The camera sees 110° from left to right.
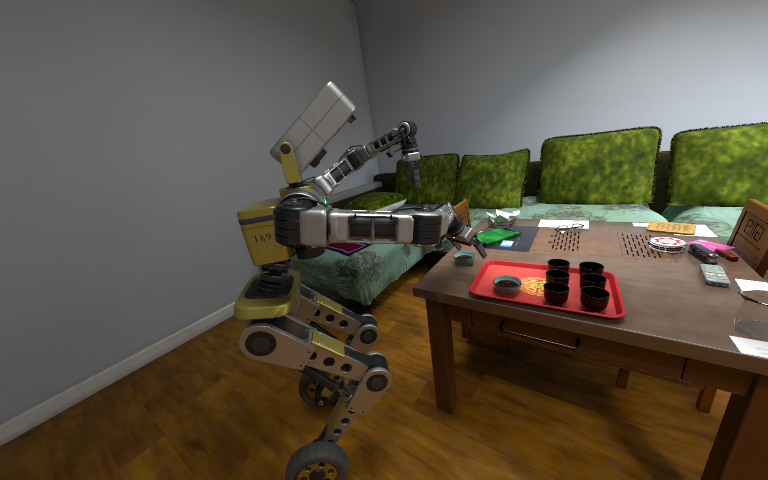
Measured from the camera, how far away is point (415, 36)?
2.788m

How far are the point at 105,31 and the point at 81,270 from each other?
1.336 m

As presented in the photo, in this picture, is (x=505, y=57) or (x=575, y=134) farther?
(x=505, y=57)

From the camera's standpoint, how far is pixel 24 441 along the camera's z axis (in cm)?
133.4

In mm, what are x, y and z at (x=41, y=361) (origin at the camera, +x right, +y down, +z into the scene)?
(-1787, 634, 1420)

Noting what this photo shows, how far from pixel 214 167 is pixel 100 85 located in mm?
677

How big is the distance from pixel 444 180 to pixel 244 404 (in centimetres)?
233.1

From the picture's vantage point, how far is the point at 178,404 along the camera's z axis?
1415 millimetres

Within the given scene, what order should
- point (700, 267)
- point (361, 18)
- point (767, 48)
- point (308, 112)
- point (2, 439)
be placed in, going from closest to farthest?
1. point (308, 112)
2. point (700, 267)
3. point (2, 439)
4. point (767, 48)
5. point (361, 18)

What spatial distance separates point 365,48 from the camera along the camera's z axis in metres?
3.137

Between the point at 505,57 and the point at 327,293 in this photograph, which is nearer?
the point at 327,293

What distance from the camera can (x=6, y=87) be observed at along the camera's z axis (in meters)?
1.272

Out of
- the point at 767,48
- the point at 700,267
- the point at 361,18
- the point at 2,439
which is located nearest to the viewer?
the point at 700,267

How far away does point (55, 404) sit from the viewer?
1.462 metres

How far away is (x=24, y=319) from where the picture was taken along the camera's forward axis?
4.480 ft

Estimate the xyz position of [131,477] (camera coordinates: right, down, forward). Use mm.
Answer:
(-1018, 958, 1097)

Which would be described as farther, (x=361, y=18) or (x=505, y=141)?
(x=361, y=18)

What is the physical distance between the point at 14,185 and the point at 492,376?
2.476 meters

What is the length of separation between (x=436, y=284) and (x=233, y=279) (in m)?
1.856

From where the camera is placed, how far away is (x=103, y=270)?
158.1 centimetres

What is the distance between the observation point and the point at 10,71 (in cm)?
127.8

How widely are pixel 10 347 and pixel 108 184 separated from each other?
2.998ft

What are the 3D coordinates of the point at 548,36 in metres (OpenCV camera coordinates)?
(1.340, -1.657, 2.217)
